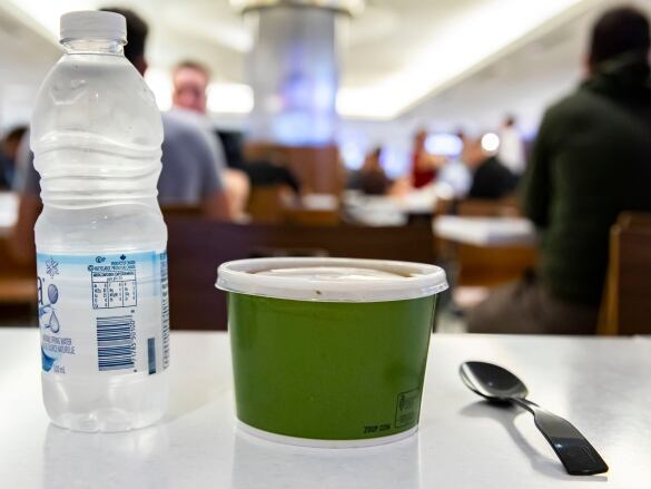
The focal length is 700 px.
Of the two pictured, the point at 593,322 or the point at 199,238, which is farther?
the point at 593,322

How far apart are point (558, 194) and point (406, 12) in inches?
258

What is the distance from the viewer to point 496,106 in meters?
16.0

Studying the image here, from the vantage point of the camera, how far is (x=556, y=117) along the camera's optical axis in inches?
82.5

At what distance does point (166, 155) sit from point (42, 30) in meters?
6.79

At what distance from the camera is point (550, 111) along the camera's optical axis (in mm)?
2113

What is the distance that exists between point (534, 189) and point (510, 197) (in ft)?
10.7

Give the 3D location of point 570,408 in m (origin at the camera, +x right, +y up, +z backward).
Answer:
(0.23, -0.15, -0.65)

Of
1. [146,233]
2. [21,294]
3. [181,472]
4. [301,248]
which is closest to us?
[181,472]

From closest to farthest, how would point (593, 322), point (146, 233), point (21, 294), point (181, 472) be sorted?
point (181, 472)
point (146, 233)
point (593, 322)
point (21, 294)

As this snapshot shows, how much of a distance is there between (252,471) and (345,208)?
4.46 meters

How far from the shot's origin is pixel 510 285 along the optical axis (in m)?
2.28

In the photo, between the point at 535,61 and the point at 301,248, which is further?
the point at 535,61

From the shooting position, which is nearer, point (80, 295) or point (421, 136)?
point (80, 295)

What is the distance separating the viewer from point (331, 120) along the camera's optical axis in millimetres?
8341

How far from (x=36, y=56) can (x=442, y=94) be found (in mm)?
7361

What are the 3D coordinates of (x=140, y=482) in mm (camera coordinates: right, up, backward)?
(-122, -157, -455)

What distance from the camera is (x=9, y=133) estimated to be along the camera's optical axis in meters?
4.80

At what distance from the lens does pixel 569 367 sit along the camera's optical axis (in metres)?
0.81

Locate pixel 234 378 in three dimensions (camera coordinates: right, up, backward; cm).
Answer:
(-8, -11, -58)

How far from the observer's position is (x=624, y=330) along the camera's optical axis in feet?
3.94

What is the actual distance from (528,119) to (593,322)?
53.7 feet

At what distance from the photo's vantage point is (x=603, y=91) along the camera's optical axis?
208 centimetres
